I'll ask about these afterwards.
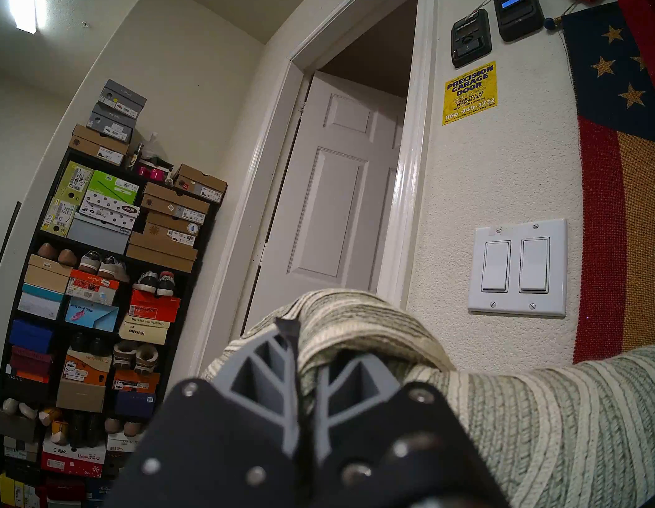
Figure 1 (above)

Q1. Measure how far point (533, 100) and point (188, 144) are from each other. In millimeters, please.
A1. 1653mm

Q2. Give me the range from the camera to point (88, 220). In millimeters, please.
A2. 1122mm

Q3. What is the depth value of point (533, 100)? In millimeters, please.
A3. 400mm

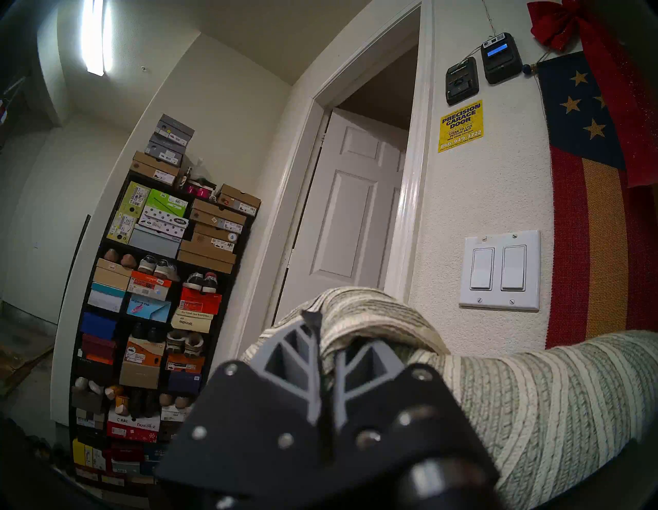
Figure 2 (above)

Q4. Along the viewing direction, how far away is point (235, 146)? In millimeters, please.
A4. 1710mm

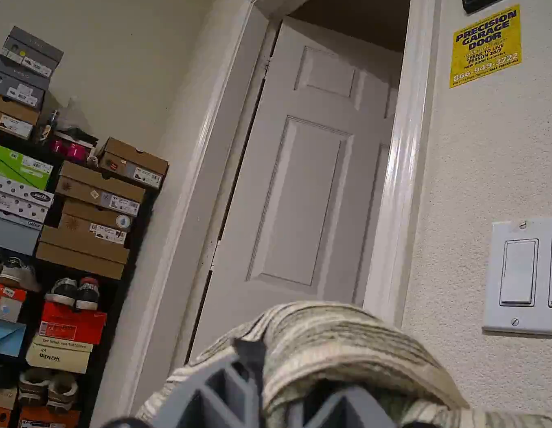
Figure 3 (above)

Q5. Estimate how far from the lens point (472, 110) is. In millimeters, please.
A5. 489mm

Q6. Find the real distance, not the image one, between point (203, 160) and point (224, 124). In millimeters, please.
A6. 156mm

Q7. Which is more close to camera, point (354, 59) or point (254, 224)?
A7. point (254, 224)

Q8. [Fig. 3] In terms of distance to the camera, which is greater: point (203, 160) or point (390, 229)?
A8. point (203, 160)

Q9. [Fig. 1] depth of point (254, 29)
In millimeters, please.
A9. 1939mm

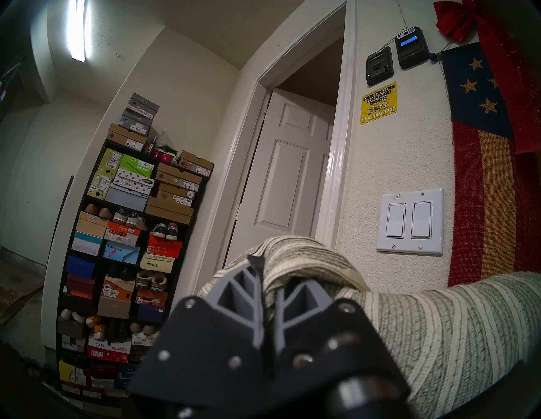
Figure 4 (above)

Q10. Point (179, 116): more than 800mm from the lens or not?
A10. yep

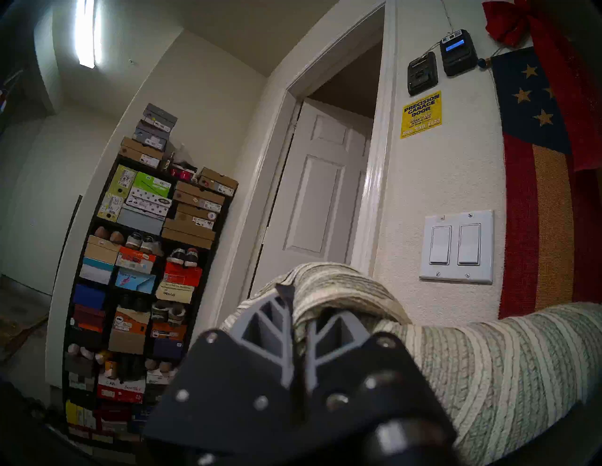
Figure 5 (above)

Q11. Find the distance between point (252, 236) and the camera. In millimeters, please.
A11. 1230mm

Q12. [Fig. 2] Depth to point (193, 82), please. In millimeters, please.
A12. 1606mm

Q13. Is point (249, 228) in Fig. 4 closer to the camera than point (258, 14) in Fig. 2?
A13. yep

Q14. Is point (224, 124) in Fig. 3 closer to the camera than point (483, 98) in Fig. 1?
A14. nope

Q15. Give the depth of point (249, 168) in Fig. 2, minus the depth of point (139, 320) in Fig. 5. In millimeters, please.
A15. 576mm

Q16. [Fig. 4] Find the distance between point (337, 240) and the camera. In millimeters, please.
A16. 460mm

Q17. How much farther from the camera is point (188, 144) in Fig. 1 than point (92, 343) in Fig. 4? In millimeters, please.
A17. 612mm

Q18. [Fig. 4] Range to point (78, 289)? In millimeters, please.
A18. 1007mm

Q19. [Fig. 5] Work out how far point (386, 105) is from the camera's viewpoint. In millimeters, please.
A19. 571mm

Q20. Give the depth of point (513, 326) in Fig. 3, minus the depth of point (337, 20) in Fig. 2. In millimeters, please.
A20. -1124mm

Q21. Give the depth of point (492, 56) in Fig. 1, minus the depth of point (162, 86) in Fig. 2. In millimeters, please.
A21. -1007mm

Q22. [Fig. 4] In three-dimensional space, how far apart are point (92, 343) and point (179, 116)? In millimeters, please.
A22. 1765mm

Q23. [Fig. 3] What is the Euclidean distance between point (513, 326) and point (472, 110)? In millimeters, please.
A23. 274mm

